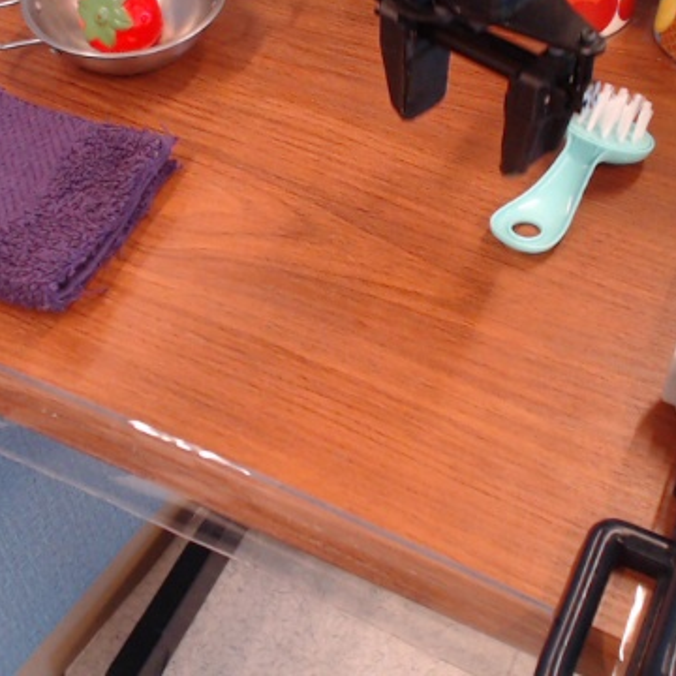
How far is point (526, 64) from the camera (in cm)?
41.9
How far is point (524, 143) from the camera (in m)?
0.425
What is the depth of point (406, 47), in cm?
45.2
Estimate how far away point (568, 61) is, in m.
0.407
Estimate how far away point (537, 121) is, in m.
0.415
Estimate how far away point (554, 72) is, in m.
0.408
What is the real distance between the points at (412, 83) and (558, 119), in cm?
6.3
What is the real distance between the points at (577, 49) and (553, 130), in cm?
5.4
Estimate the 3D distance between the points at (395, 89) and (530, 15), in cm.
7.5
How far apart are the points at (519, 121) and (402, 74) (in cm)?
5.9
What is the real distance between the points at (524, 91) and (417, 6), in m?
0.065
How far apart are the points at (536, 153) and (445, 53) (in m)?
0.061
